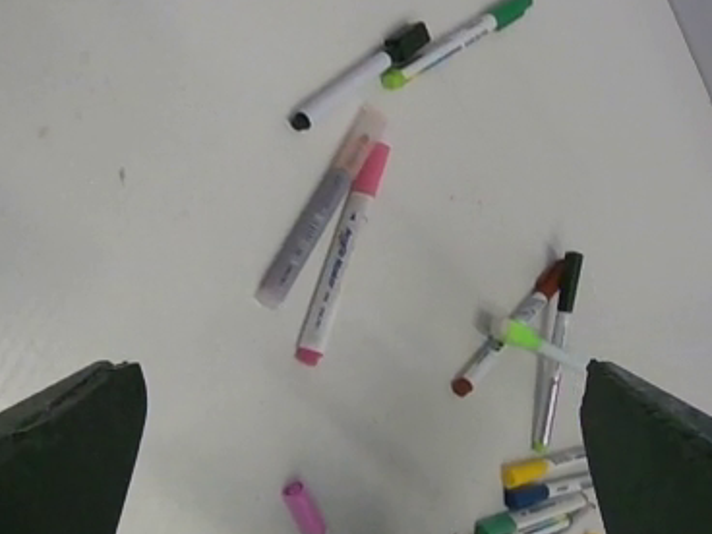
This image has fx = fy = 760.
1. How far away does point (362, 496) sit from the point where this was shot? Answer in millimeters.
approx. 415 mm
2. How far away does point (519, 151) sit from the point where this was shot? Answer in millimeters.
approx. 500 mm
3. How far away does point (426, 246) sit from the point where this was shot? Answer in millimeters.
approx. 443 mm
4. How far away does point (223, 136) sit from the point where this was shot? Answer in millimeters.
approx. 346 mm
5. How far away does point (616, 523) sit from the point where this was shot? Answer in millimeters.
approx. 125 mm
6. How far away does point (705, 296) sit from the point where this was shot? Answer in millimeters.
approx. 712 mm
